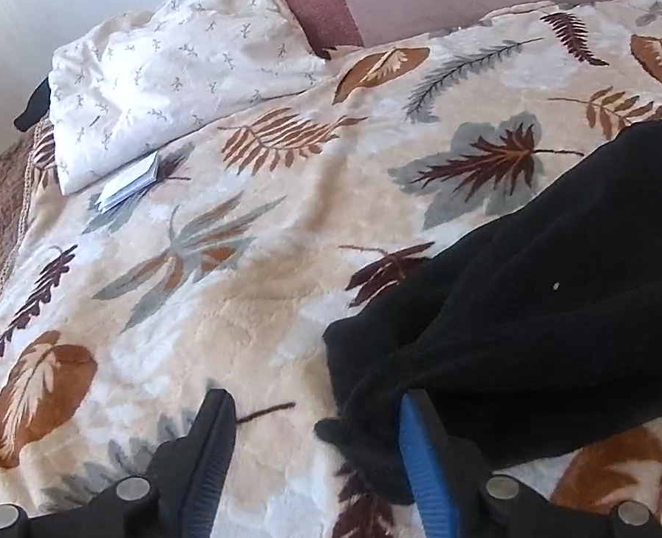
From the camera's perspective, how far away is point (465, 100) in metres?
0.42

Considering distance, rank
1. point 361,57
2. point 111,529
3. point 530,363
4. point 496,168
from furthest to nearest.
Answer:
point 361,57, point 496,168, point 530,363, point 111,529

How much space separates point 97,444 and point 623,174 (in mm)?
339

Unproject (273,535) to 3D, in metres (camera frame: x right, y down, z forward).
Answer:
(-0.025, 0.120, 0.179)

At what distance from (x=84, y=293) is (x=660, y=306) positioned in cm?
40.6

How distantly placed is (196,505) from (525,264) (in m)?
0.16

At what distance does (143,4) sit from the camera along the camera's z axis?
781 mm

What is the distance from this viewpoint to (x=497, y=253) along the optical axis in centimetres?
20.9

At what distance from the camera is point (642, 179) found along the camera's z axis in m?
0.20

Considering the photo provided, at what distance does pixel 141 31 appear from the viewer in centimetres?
55.5

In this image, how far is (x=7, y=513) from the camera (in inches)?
2.33

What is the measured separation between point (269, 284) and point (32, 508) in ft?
0.70

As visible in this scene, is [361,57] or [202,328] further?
[361,57]

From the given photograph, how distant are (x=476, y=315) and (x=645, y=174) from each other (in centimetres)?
12.9

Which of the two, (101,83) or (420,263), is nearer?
(420,263)

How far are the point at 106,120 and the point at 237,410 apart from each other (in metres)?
0.47

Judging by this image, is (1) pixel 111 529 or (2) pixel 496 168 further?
(2) pixel 496 168

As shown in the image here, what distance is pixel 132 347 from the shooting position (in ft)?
0.95

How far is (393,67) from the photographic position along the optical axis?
53.3 cm

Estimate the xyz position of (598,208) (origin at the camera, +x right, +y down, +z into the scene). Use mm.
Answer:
(129, -30, 191)

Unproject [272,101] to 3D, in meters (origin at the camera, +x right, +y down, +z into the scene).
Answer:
(-0.072, -0.209, 0.537)

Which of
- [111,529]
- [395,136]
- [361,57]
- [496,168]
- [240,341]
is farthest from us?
[361,57]

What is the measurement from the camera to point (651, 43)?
41.6 centimetres
